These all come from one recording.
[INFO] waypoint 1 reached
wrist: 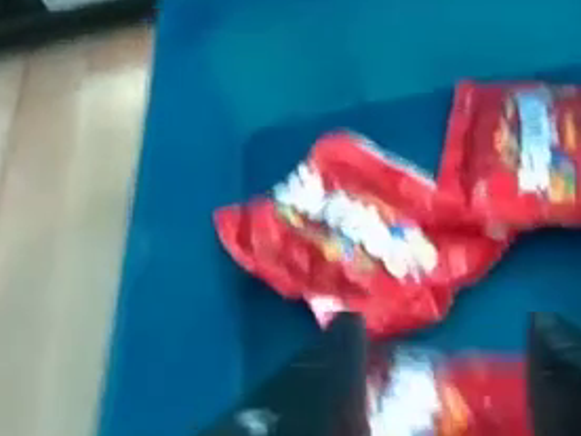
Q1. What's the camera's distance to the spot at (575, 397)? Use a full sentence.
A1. The z-distance from the camera to the spot at (575, 397) is 8.1 centimeters.

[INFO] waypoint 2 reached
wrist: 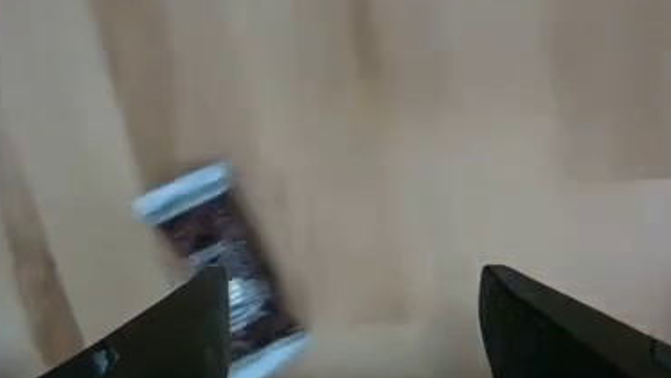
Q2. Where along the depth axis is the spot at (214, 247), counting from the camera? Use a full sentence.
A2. Measured from the camera, the spot at (214, 247) is 18.8 centimeters away.

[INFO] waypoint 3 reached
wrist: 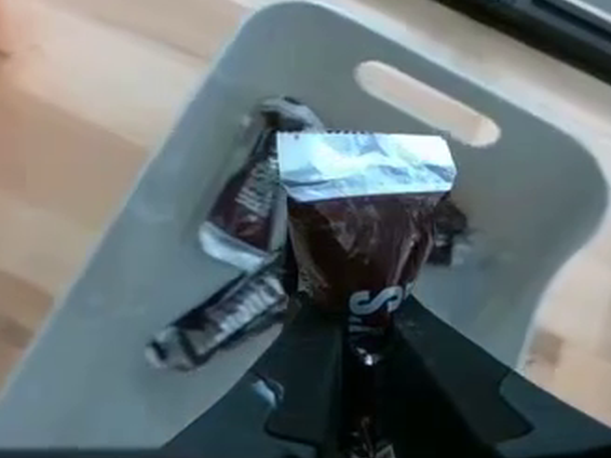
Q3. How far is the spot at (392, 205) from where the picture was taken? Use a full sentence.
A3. The picture puts the spot at (392, 205) at a depth of 9.4 centimeters.

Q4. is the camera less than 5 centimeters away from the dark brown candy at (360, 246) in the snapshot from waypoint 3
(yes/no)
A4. No.

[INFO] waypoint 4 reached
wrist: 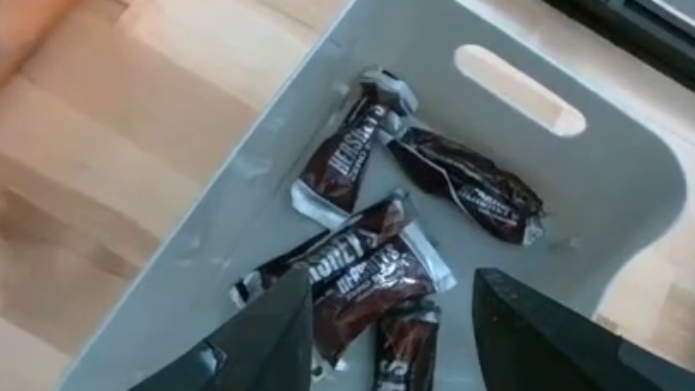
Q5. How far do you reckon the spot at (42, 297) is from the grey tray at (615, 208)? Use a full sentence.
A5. Measured point to point, the spot at (42, 297) and the grey tray at (615, 208) are 23.4 centimeters apart.

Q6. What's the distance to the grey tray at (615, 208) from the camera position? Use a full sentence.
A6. Relative to the camera, the grey tray at (615, 208) sits at a depth of 22.0 centimeters.

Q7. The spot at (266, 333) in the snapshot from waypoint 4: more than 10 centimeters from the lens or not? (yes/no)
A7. No.

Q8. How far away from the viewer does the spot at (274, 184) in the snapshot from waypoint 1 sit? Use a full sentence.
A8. Relative to the camera, the spot at (274, 184) in the snapshot from waypoint 1 sits at a depth of 27.6 centimeters.

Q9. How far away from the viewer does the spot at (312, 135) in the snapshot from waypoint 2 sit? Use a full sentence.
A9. The camera sees the spot at (312, 135) in the snapshot from waypoint 2 at a depth of 18.4 centimeters.

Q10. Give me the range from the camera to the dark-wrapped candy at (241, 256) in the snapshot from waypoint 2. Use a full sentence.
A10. The distance between the lens and the dark-wrapped candy at (241, 256) in the snapshot from waypoint 2 is 19.2 centimeters.

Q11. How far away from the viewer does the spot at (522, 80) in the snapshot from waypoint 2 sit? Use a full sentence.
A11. The camera depth at the spot at (522, 80) in the snapshot from waypoint 2 is 16.9 centimeters.

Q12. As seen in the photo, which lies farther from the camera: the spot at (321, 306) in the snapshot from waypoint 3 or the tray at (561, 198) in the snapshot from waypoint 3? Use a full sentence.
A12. Between the spot at (321, 306) in the snapshot from waypoint 3 and the tray at (561, 198) in the snapshot from waypoint 3, the object deeper in the scene is the tray at (561, 198) in the snapshot from waypoint 3.

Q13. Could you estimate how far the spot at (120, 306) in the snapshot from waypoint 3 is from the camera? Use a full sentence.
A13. From the lens, the spot at (120, 306) in the snapshot from waypoint 3 is about 22.7 centimeters away.

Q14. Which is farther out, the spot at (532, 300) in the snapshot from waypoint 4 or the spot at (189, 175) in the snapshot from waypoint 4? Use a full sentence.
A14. As for the spot at (532, 300) in the snapshot from waypoint 4 and the spot at (189, 175) in the snapshot from waypoint 4, the farther away is the spot at (189, 175) in the snapshot from waypoint 4.

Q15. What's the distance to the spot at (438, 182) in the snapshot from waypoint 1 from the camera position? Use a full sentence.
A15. Seen from the camera, the spot at (438, 182) in the snapshot from waypoint 1 lies at a depth of 24.4 centimeters.

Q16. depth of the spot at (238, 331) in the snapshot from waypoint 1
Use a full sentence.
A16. The z-distance from the camera to the spot at (238, 331) in the snapshot from waypoint 1 is 23.3 centimeters.

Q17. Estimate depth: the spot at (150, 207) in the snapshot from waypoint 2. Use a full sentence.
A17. In camera coordinates, the spot at (150, 207) in the snapshot from waypoint 2 has a depth of 19.3 centimeters.

